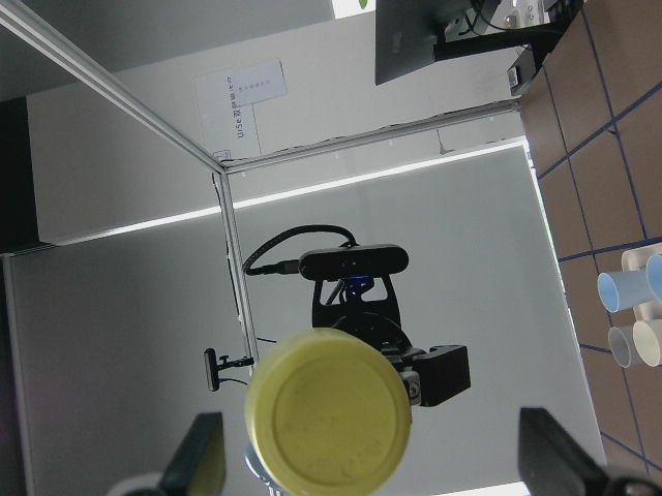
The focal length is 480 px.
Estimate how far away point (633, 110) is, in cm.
84.6
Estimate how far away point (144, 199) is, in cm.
277.0
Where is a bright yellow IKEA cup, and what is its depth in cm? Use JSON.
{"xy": [329, 412], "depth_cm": 20.1}
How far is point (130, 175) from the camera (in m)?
2.796
